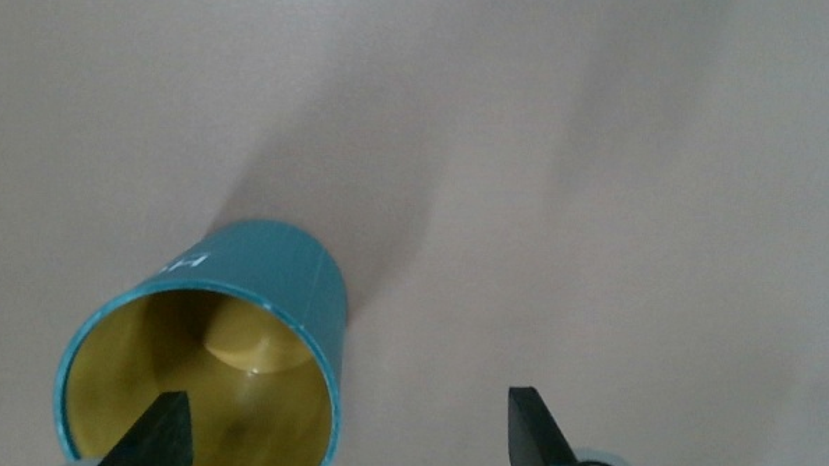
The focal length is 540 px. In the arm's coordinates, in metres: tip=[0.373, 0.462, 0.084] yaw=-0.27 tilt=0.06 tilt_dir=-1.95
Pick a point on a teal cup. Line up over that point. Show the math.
Teal cup: pixel (237, 324)
Going straight down, the gripper lands at: (350, 398)
Gap right in the image ~ -0.056 m
Gap up in the image ~ -0.009 m (as if seen from straight overhead; perspective puts the point's pixel above the landing spot)
Image right, in the arm's axes = (cos(yaw), sin(yaw)) = (cos(-0.27), sin(-0.27)) = (0.964, -0.267)
Image up, in the arm's axes = (-sin(yaw), cos(yaw)) = (0.267, 0.964)
Move = gap right * image right + gap up * image up = -0.056 * (0.964, -0.267) + (-0.009) * (0.267, 0.964) = (-0.056, 0.006) m
New position = tip + move = (0.373, 0.462) + (-0.056, 0.006) = (0.317, 0.468) m
Distance to move = sqrt((-0.056)**2 + 0.006**2) = 0.056 m
Lined up before the move (within 0.02 m)? 0.056 >= 0.02, so no
